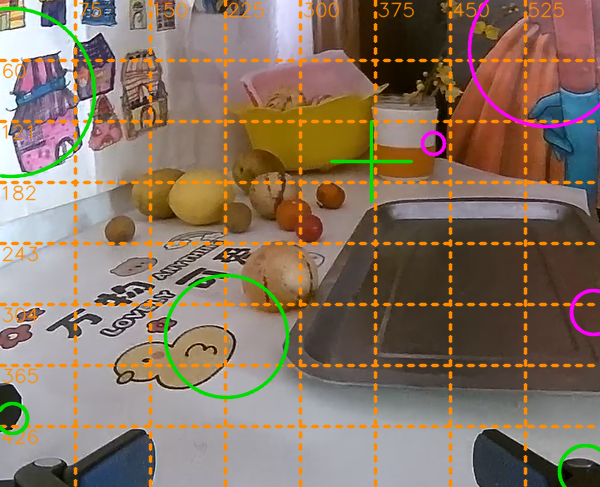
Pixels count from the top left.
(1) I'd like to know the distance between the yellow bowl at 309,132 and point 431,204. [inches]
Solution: 8.3 in
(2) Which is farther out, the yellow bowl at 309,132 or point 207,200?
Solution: the yellow bowl at 309,132
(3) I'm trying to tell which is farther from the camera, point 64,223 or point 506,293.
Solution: point 64,223
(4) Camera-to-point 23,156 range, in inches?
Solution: 15.9 in
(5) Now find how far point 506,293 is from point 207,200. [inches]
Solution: 11.0 in
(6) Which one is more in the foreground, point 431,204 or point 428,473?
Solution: point 428,473
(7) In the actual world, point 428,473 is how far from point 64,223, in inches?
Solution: 16.9 in
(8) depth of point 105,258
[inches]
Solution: 16.0 in
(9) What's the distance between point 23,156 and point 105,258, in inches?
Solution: 5.2 in
